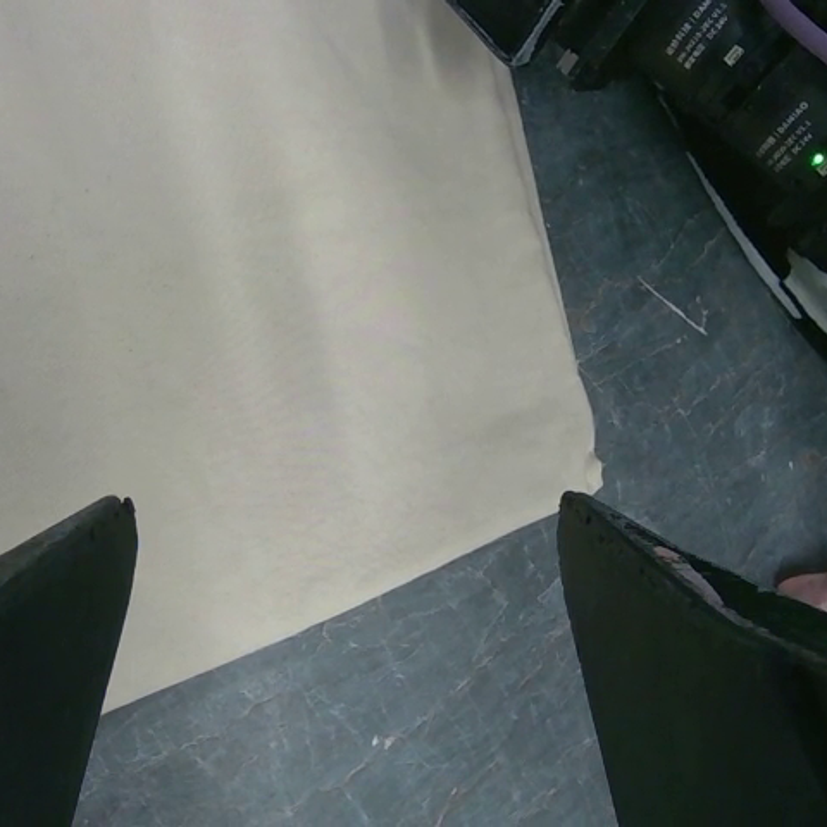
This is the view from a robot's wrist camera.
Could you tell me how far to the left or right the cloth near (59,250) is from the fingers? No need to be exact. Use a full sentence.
The side offset from the fingertips to the cloth near (59,250) works out to 0.12 m to the left.

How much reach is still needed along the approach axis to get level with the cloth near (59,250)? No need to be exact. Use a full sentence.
Looking down the gripper's axis, the fingertips are behind the cloth near (59,250) by 0.16 m.

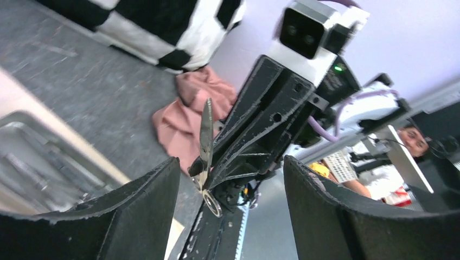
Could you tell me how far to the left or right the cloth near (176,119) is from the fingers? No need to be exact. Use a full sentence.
The side offset from the fingertips to the cloth near (176,119) works out to 0.12 m to the left.

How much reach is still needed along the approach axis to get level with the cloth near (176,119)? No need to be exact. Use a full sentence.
Looking down the gripper's axis, the fingertips are behind the cloth near (176,119) by 0.27 m.

